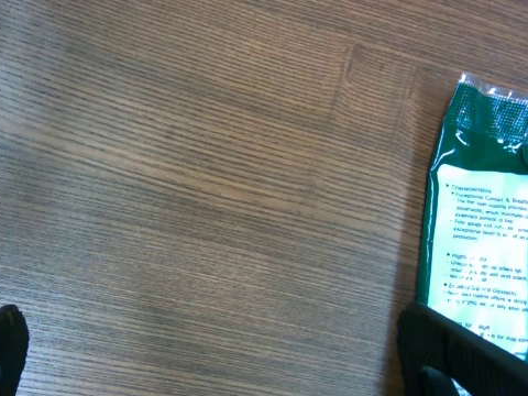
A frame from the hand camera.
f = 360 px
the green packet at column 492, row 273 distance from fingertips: 16.3 centimeters.
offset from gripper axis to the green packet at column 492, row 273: Right by 14.0 centimeters / down by 3.9 centimeters.
